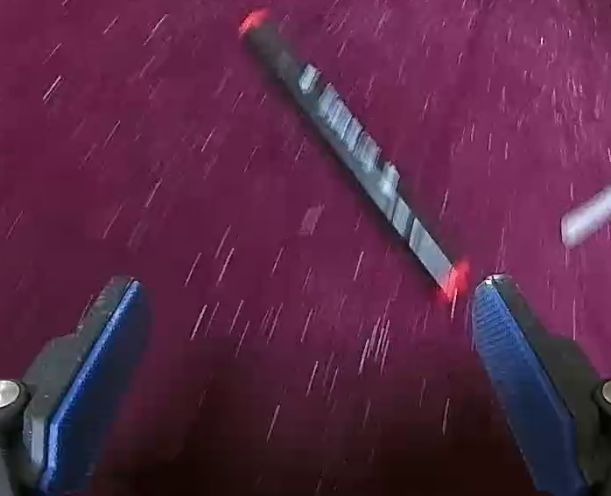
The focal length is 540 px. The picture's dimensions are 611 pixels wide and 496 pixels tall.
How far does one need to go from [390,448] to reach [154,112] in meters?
0.151

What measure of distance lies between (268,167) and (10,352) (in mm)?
116

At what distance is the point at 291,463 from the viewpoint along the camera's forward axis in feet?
0.518

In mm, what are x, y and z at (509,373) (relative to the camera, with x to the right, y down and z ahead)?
(38, 25, 96)

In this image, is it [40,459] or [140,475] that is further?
[140,475]

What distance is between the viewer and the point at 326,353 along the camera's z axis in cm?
17.7

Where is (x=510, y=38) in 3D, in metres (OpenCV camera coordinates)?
(0.125, -0.123, 0.292)

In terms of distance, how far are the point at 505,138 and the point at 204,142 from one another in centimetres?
14.5

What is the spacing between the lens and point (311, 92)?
218mm

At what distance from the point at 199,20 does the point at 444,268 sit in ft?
0.514

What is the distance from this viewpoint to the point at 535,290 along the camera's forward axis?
21.0cm

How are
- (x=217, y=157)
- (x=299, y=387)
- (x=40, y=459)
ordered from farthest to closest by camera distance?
(x=217, y=157)
(x=299, y=387)
(x=40, y=459)

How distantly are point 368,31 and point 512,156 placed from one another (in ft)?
0.317

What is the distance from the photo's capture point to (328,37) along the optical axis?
0.816 ft

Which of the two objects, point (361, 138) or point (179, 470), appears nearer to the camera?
point (179, 470)

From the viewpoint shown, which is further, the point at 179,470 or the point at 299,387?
the point at 299,387

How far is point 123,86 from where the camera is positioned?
20.4 centimetres

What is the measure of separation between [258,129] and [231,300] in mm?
73

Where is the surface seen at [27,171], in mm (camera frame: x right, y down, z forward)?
(-101, -24, 176)

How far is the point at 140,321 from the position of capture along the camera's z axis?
0.363 feet

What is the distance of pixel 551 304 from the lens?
20.8 cm

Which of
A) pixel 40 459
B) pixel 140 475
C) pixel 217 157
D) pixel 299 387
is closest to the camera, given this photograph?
pixel 40 459

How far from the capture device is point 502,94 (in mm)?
264
